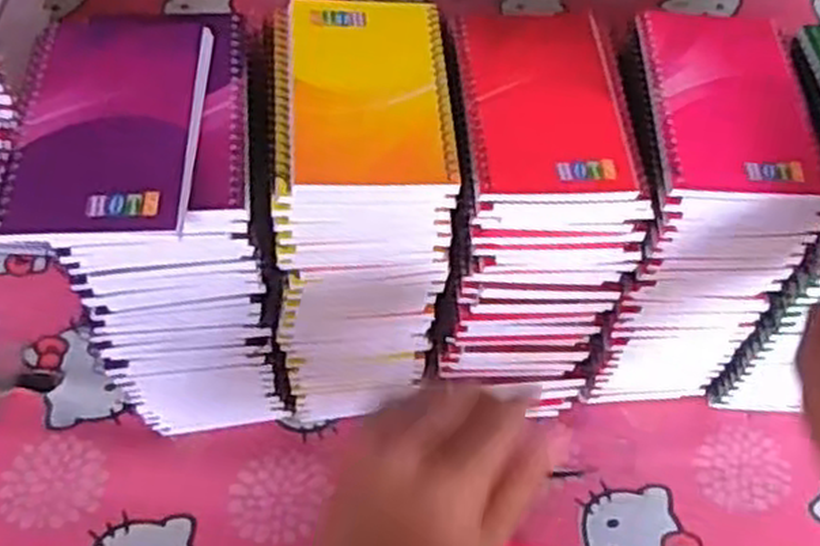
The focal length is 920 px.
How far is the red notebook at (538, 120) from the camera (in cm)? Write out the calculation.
Endpoints: (463, 113), (627, 114)
True size ≈ 8.7 cm
Apparent size = √((627 − 463)² + (114 − 113)²) = 164 px
Depth = focal length × true size / apparent size = 920 × 8.7 / 164 = 48.8 cm
